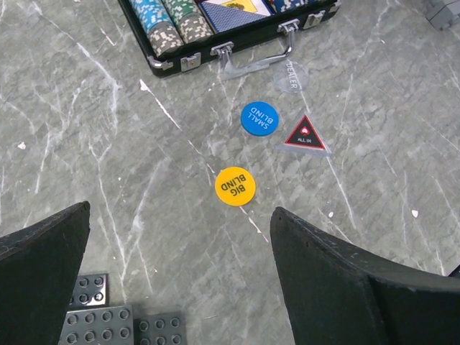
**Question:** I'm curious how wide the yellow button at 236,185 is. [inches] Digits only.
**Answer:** 2.0

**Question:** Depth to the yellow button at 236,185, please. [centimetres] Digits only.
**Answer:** 38.2

